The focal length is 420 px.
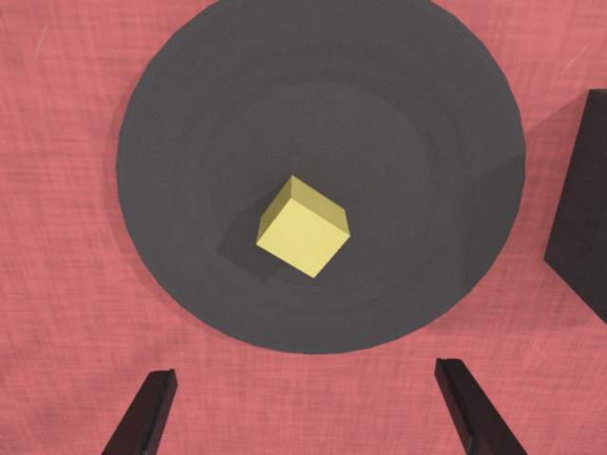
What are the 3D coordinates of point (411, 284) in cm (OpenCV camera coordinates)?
(7.6, 4.0, 29.6)

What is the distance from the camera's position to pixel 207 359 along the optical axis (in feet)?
1.122

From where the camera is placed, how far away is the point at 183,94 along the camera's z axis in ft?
0.761

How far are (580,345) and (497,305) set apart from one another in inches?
3.39

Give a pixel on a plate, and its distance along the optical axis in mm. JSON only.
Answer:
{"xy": [345, 133], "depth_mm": 252}

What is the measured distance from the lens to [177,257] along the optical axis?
0.281m

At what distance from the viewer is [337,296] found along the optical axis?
1.001ft

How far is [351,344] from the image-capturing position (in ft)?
1.026

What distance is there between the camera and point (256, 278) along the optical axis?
0.298 meters

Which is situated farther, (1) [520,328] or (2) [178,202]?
(1) [520,328]

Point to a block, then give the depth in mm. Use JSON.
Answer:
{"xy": [303, 227], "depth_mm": 241}

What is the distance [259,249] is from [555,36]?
0.216 metres

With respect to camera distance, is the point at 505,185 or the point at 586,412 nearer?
the point at 505,185

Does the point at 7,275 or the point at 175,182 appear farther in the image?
the point at 7,275

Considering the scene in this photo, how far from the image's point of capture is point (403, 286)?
0.297 metres

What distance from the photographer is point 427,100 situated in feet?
0.783

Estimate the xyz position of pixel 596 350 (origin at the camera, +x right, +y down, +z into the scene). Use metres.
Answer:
(0.237, 0.100, 0.340)

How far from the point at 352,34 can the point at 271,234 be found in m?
0.116

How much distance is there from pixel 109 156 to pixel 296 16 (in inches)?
5.58
